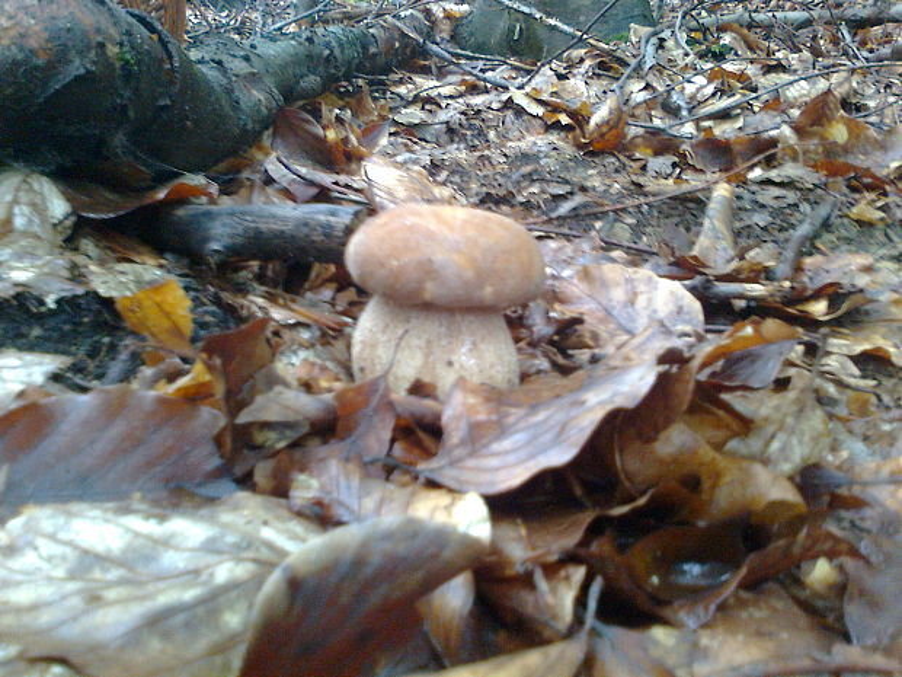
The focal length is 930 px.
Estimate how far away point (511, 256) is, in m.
0.273
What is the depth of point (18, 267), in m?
0.299
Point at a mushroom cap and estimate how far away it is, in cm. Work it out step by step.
Pixel: (445, 258)
Edges: (345, 249), (543, 267)
Size in the image = √((543 − 345)² + (267 − 249)²) = 199 px
Real size ≈ 5.8 cm
Distance = focal length × real size ÷ size in the image = 930 × 5.8 ÷ 199 = 27.1 cm
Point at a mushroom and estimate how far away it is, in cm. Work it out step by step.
Pixel: (440, 294)
Edges: (364, 379), (498, 214)
Size in the image = √((498 − 364)² + (379 − 214)²) = 213 px
Real size ≈ 6.3 cm
Distance = focal length × real size ÷ size in the image = 930 × 6.3 ÷ 213 = 27.5 cm
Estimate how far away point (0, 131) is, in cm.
32.2
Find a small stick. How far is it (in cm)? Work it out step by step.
Pixel: (803, 238)
Edges: (774, 278), (834, 197)
Size in the image = √((834 − 774)² + (278 − 197)²) = 101 px
Real size ≈ 4.6 cm
Distance = focal length × real size ÷ size in the image = 930 × 4.6 ÷ 101 = 42.4 cm
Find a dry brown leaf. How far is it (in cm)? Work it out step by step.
Pixel: (525, 430)
Edges: (418, 468), (656, 374)
Size in the image = √((656 − 418)² + (468 − 374)²) = 256 px
Real size ≈ 6.5 cm
Distance = focal length × real size ÷ size in the image = 930 × 6.5 ÷ 256 = 23.6 cm
